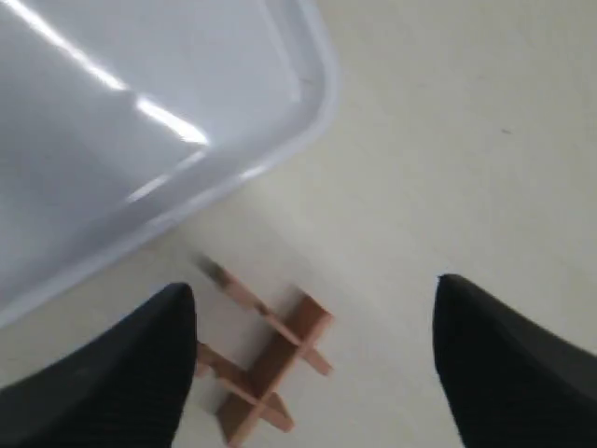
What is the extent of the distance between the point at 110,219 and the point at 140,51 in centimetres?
7.3

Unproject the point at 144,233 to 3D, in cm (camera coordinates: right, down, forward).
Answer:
(-6.7, 1.2, 20.2)

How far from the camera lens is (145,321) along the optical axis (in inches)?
3.71

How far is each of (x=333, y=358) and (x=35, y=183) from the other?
17.0 centimetres

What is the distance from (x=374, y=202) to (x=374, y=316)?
0.07 metres

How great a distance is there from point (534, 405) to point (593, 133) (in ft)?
0.95

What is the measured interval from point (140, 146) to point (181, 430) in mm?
141

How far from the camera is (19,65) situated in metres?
0.18

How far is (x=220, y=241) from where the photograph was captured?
22.0 centimetres

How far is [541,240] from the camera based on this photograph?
0.987 feet

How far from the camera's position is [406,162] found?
0.826 feet

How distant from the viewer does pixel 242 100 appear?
0.21 meters

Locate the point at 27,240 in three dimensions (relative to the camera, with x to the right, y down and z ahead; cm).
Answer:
(-11.0, 1.4, 19.0)

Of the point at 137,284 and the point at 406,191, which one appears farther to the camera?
the point at 406,191

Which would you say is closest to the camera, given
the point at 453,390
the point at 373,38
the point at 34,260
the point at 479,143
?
the point at 453,390

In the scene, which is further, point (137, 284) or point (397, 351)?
point (397, 351)

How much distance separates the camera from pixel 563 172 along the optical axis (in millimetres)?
298

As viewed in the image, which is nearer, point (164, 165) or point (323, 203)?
point (164, 165)

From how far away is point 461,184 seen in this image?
0.27 metres

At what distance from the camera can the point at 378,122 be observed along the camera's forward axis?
0.24 metres

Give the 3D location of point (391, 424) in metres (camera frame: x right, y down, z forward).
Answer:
(0.057, 0.132, 0.280)

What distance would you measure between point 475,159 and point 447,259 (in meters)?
0.06

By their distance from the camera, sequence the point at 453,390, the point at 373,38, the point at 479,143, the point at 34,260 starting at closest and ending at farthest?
the point at 453,390 → the point at 34,260 → the point at 373,38 → the point at 479,143
